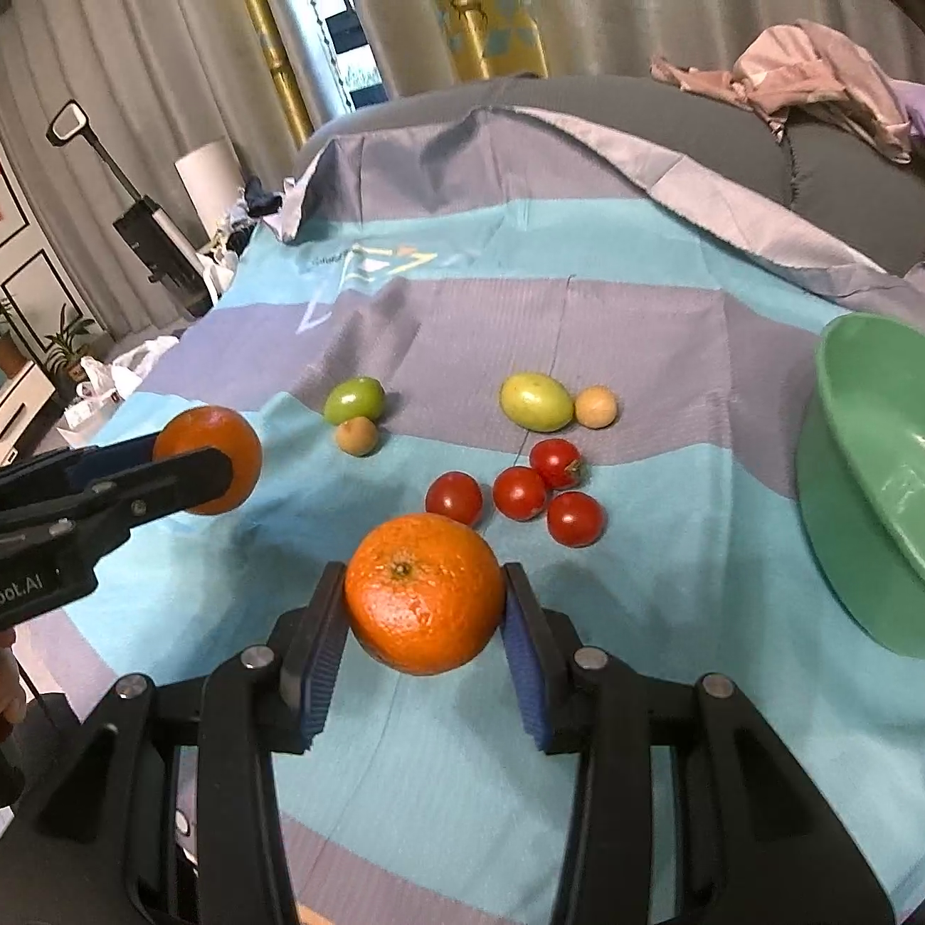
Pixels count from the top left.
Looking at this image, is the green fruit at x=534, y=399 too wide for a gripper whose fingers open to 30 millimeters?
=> yes
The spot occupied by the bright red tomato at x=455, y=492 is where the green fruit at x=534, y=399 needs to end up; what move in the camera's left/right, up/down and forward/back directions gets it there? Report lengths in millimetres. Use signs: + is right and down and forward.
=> [-48, +52, -27]
